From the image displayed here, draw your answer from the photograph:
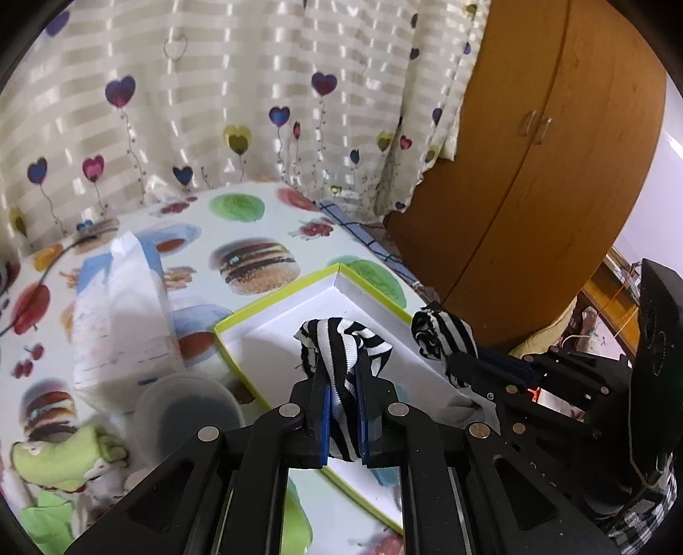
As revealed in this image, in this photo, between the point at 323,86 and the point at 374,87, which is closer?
the point at 323,86

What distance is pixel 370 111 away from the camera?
0.613 metres

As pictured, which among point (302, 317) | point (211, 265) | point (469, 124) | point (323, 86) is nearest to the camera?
point (302, 317)

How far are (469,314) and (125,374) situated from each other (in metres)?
1.054

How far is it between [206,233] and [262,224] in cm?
8.1

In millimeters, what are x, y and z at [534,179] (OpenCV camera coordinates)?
(597, -340, 594)

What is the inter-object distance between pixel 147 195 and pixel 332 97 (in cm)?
48.4

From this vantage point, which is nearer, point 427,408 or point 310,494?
point 310,494

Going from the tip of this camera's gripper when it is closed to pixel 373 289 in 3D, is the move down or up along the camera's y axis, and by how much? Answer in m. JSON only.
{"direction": "up", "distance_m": 0.035}

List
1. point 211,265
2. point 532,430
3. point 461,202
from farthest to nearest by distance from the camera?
point 461,202 → point 211,265 → point 532,430

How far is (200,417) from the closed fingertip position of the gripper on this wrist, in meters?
0.104

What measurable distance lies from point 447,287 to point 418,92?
0.730 metres

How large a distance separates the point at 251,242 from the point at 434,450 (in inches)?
12.54

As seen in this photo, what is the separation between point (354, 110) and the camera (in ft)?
1.913

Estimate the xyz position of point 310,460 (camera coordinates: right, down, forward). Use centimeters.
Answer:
(-0.8, 4.9, 6.4)

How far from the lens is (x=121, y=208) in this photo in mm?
351

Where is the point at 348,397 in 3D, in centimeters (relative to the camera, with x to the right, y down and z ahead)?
(0.3, 4.0, 9.2)

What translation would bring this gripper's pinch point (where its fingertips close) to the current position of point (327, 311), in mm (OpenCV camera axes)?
(-13, -13, 138)

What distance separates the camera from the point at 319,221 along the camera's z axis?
1.274ft

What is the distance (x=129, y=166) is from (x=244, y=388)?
469 mm

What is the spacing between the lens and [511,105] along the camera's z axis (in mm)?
536

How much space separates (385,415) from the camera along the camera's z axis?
0.074 m

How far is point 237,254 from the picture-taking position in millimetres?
303

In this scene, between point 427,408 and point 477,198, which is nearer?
point 427,408

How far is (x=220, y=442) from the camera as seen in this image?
0.199ft

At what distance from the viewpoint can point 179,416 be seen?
13.3 centimetres

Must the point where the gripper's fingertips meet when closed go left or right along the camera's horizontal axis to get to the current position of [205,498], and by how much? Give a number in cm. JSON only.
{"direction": "left", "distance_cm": 3.1}
